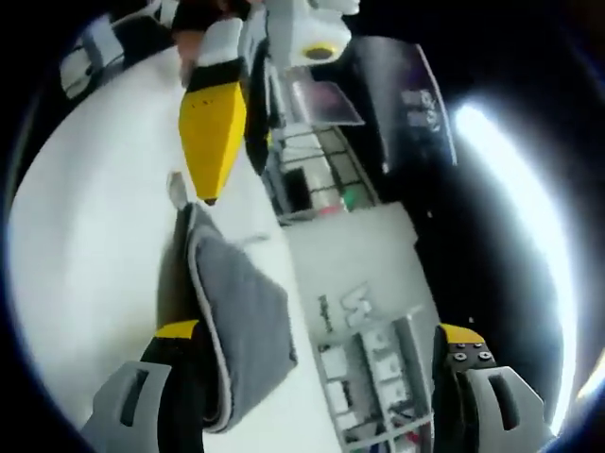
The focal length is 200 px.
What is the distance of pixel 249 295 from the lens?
0.206m

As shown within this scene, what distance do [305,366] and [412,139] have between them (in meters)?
0.912

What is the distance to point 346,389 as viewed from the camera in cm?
212.0

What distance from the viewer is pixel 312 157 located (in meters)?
4.417

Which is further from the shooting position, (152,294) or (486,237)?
(486,237)

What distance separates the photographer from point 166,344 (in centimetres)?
6.1

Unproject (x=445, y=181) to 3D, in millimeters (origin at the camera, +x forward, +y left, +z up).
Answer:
(2319, -1826, 755)

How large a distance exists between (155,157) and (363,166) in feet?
14.407

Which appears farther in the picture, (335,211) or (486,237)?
(335,211)

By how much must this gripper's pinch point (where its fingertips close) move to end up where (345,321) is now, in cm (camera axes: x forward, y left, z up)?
(243.1, -40.2, -112.3)

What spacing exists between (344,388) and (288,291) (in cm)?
235.5

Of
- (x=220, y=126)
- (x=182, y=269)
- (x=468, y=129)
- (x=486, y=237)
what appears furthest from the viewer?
(x=486, y=237)

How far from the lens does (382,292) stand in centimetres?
272.5

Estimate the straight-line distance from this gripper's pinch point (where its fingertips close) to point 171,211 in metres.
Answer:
0.153

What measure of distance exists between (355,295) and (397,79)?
2.614m

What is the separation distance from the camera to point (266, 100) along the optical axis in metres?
0.159

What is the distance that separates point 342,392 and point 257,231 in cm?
238.4

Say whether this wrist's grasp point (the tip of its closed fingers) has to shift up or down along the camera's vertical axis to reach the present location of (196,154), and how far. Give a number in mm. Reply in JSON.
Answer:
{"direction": "up", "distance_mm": 89}

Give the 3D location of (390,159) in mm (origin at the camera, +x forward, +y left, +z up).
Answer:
(623, -259, 260)

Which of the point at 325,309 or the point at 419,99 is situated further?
the point at 325,309

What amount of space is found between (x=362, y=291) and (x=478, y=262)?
1.676m

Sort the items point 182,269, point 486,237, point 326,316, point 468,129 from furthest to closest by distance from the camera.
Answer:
point 326,316, point 486,237, point 468,129, point 182,269

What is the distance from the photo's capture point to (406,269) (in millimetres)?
2854

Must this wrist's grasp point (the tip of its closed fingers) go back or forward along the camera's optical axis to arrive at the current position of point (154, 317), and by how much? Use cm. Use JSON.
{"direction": "back", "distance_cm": 4.1}

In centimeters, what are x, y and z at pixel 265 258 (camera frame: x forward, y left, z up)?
(48.6, 12.4, -5.6)

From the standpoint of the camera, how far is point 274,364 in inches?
9.15

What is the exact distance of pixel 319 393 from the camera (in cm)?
70.0
